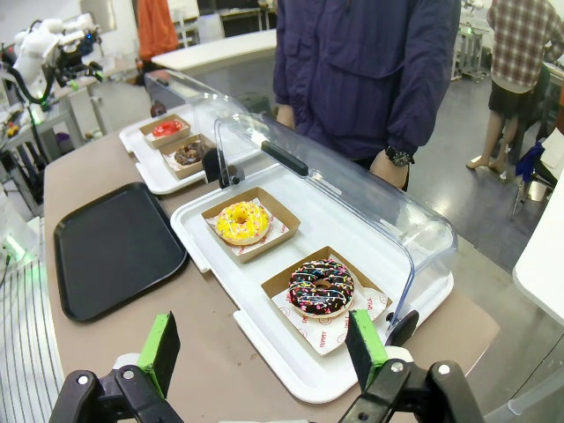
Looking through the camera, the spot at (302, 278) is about 0.441 metres away.
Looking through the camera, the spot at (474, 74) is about 3.715 metres away.
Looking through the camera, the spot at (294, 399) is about 0.352 metres away.
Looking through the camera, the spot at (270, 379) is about 0.375 metres away.
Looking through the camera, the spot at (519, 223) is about 1.628 metres away.
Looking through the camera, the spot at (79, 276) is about 0.524 metres away.
